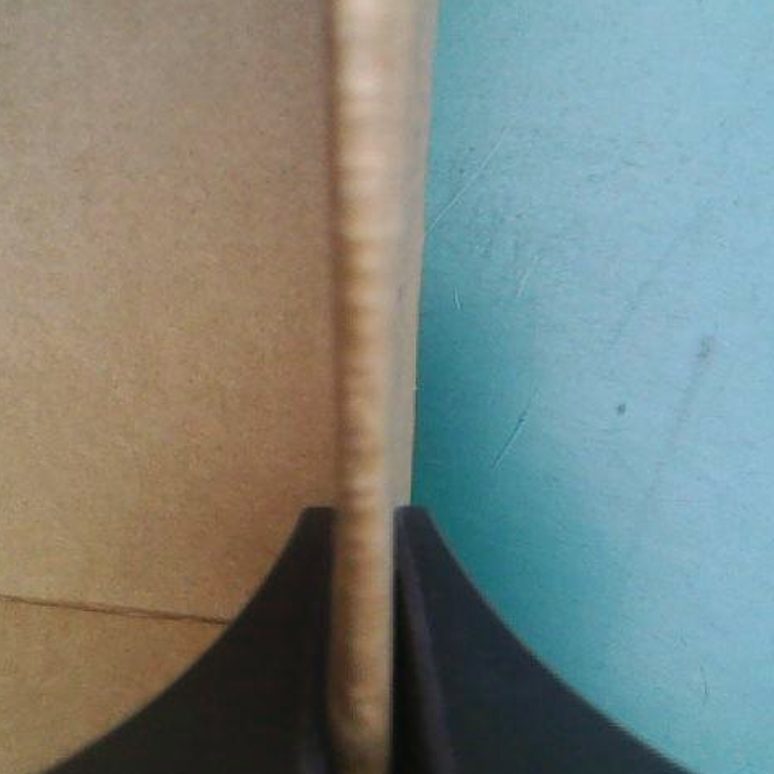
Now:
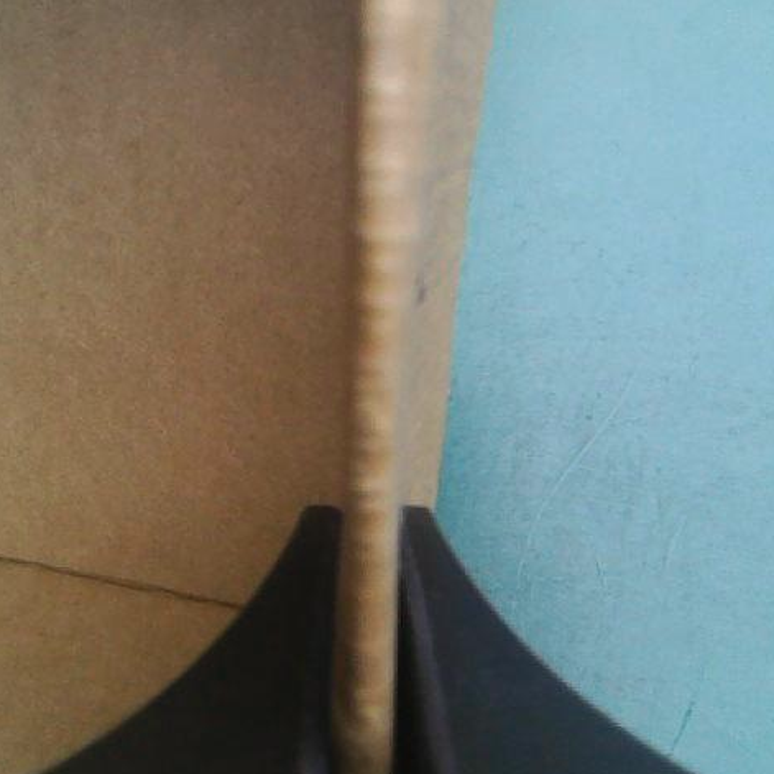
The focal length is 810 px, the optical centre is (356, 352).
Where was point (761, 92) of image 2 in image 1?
out of view
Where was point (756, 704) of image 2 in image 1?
[556, 405]
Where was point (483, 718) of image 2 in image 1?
on the gripper
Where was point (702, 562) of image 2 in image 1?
[522, 288]
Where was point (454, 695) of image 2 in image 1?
on the gripper
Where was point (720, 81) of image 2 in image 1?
out of view
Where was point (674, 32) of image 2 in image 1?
out of view
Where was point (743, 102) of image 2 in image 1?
out of view
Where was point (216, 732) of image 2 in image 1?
on the gripper
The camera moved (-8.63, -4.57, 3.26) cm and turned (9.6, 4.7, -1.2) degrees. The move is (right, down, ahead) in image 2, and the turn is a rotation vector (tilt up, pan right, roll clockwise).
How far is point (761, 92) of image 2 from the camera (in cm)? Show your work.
In image 1: out of view, so can't triangulate
Depth ~ 35.6 cm
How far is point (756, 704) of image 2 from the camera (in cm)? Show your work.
In image 1: (556, 405)
Lens distortion: small
With the camera's turn undone = (556, 405) rotated by (-9.6, -4.7, 1.2) degrees = (488, 546)
Disparity in x = 488 - 756 = -268 px
Pixels from centre = 488 - 356 = 132 px
Depth = (focal length * move right - pixels from centre * move ahead) / disparity = (810 * (-8.63) - 132 * 3.26) / (-268) = (-6990.3 - 430.32) / (-268) = -7420.62 / (-268) = 27.7 cm
